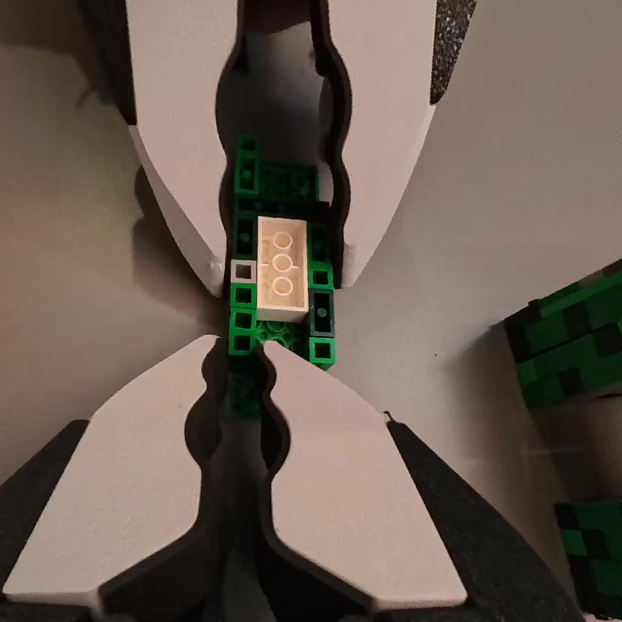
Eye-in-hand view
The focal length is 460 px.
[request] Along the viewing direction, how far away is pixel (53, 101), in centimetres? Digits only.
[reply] 17.2
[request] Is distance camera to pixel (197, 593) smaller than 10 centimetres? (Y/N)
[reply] Y
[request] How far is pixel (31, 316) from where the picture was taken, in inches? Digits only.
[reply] 5.4
